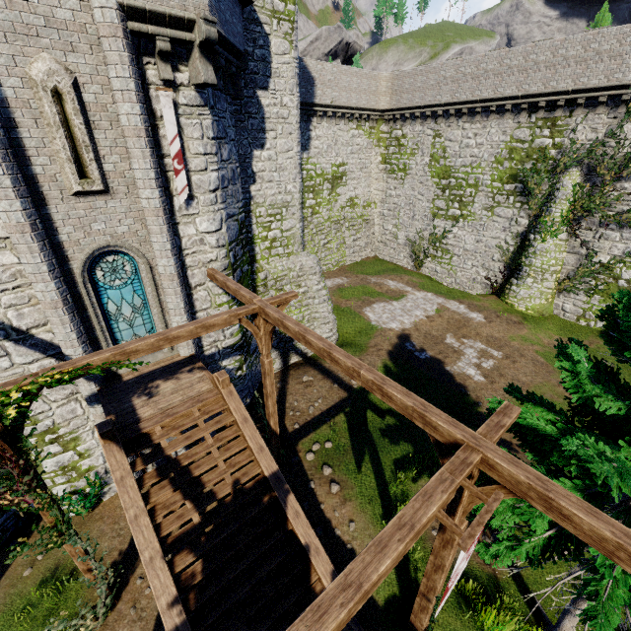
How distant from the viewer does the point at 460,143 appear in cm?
2411

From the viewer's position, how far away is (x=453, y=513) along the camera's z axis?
204 inches

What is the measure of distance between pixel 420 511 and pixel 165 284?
361 inches

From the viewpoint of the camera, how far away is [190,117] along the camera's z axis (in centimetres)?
905

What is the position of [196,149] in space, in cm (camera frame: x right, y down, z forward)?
(-356, -497, 945)

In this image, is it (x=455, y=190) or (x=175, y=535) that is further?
(x=455, y=190)

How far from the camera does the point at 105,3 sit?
678 centimetres

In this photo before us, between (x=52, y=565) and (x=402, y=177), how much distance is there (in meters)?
32.2

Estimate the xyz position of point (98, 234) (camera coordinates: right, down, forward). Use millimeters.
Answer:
(-5938, -2222, 8617)

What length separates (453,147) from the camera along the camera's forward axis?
2464cm

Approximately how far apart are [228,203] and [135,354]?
6.58 m

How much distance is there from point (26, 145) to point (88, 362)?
5269 mm

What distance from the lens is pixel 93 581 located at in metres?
8.31

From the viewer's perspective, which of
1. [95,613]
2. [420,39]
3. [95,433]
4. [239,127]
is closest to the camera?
[95,613]

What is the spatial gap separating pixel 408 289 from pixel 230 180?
1850 centimetres

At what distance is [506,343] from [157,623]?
69.2ft

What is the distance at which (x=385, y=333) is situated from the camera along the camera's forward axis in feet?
67.3

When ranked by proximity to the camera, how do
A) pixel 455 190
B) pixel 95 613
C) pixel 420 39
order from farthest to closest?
pixel 420 39
pixel 455 190
pixel 95 613

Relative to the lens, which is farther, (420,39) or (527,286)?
(420,39)

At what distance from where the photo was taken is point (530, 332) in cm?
2097

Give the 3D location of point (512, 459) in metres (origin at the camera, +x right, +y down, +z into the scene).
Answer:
(2.67, 1.96, 4.28)

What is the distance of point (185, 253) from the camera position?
1036cm

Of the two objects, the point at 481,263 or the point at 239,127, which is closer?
the point at 239,127
